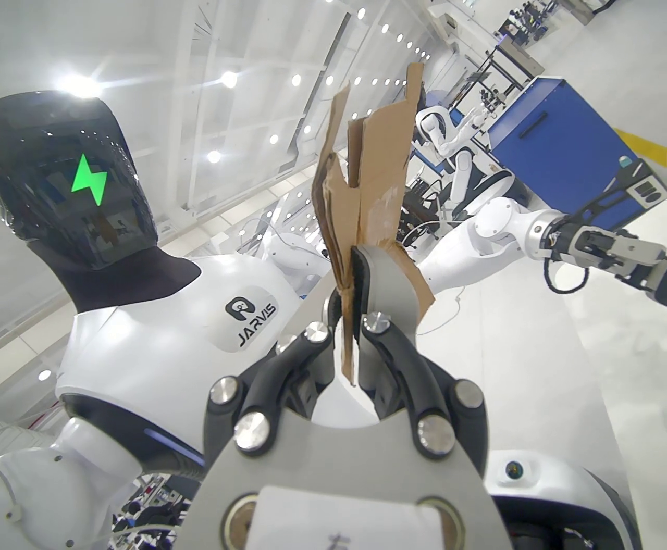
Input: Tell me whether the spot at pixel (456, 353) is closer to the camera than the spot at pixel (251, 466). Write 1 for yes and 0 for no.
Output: 0
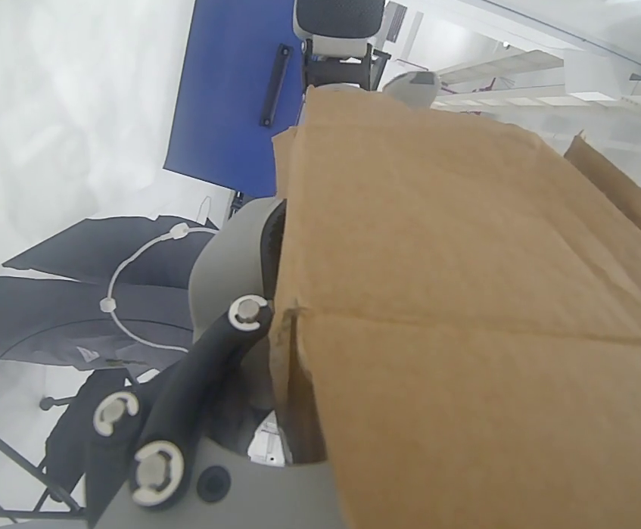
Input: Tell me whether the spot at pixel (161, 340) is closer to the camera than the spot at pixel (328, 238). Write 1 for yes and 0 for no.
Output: 0
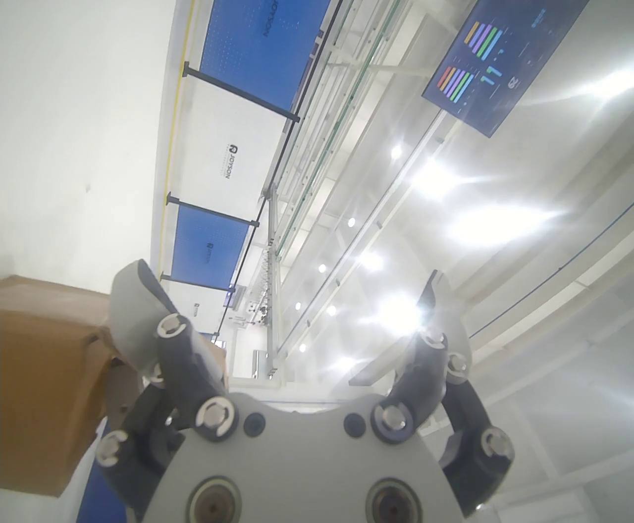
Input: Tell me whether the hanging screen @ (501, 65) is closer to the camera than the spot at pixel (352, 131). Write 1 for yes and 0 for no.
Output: 1
